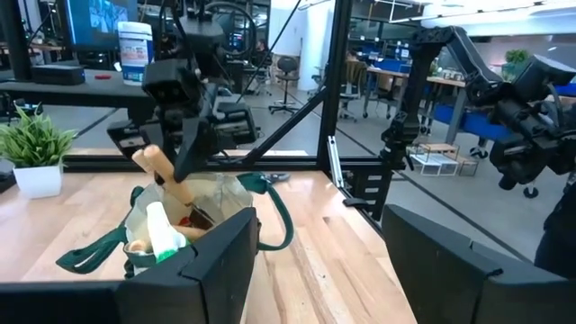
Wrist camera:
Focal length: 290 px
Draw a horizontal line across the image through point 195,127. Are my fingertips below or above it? below
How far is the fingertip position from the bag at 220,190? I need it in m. ~0.303 metres
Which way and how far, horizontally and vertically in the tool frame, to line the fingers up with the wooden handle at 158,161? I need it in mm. 149 millimetres to the left, 46 millimetres down
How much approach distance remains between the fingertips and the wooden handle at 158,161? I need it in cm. ~19.2 centimetres
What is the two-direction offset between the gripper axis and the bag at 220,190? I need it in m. 0.105 metres to the left, 0.112 metres down
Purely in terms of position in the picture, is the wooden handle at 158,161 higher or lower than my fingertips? higher
